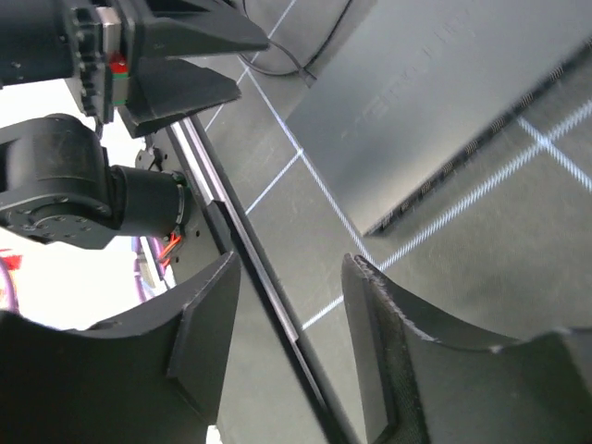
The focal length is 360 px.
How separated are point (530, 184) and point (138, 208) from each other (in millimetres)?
276

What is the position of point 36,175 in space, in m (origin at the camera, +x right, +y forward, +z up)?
(-0.172, 0.237, 0.031)

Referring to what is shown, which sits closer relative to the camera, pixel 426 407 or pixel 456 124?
pixel 426 407

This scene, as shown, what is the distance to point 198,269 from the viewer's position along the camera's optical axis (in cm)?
32.0

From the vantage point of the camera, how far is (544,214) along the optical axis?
0.166 m

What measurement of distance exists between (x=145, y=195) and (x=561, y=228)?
0.288 m

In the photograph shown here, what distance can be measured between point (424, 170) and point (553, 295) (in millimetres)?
81

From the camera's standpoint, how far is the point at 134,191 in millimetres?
299

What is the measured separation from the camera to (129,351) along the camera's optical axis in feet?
0.174

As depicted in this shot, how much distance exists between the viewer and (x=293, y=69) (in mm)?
277

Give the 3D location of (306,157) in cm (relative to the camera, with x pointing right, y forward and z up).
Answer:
(0.7, 26.2, 4.6)

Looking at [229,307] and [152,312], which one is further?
[229,307]

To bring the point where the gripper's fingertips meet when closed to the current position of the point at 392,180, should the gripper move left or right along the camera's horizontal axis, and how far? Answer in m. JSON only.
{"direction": "right", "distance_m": 0.053}

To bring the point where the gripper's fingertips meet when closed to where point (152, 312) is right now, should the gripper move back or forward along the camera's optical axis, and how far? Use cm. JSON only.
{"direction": "back", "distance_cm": 6.4}

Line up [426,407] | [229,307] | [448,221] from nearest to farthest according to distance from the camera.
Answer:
[426,407] → [229,307] → [448,221]

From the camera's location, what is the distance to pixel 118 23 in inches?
6.21

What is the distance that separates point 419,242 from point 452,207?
0.086 feet

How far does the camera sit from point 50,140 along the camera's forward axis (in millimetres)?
249

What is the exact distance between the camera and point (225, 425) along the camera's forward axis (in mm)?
291

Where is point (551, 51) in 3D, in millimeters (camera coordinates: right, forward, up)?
(105, 148, 70)

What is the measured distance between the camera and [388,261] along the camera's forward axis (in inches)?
8.47

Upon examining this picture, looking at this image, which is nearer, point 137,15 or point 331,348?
point 137,15

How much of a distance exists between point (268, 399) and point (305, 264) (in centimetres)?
10.5

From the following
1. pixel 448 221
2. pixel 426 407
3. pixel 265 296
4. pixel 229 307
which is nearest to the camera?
pixel 426 407

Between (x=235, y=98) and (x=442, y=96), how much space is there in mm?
143

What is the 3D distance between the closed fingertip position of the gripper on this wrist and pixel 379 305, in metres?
0.062

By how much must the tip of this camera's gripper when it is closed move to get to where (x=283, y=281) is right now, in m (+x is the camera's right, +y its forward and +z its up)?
(-0.007, 0.118, -0.026)
